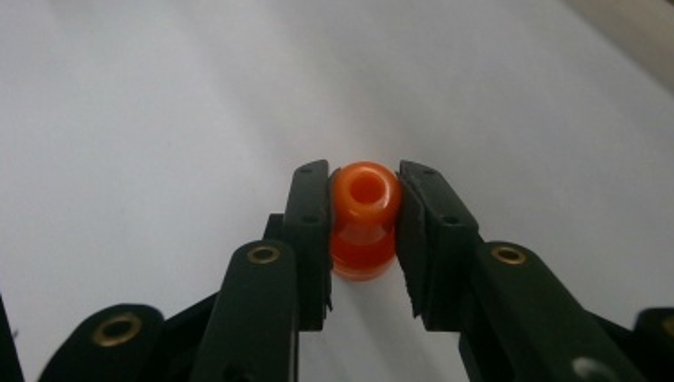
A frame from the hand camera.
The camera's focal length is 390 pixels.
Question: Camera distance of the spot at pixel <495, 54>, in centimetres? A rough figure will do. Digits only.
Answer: 17

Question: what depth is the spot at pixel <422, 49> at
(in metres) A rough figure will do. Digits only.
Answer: 0.17

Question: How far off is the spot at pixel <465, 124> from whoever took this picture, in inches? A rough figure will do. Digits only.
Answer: 6

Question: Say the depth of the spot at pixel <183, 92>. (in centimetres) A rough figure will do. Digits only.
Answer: 16

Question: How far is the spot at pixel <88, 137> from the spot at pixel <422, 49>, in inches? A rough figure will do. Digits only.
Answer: 6

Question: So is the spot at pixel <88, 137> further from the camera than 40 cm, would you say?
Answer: no

